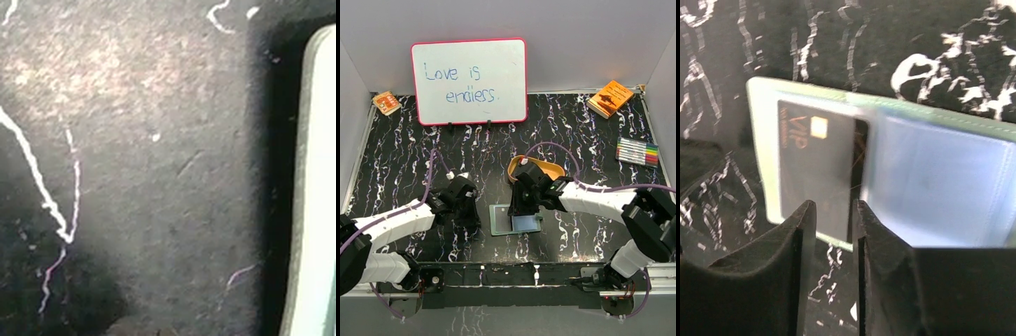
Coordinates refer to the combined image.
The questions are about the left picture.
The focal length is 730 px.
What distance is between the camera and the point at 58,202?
140mm

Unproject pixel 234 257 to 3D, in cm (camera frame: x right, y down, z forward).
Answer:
(1.5, 2.0, 16.2)

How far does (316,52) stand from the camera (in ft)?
0.456

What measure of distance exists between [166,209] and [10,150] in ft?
0.116

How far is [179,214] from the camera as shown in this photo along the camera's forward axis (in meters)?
0.152

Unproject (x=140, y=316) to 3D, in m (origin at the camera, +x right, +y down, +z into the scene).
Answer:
(-0.006, 0.033, 0.158)

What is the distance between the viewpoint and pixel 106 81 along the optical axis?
0.135m

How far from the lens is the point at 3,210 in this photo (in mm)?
136

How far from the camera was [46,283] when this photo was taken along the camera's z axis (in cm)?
14.5

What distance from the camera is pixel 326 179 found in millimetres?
150

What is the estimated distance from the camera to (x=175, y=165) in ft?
0.482

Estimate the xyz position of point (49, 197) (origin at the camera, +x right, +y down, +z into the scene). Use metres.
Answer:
(-0.023, 0.006, 0.138)

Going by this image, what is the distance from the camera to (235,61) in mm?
144
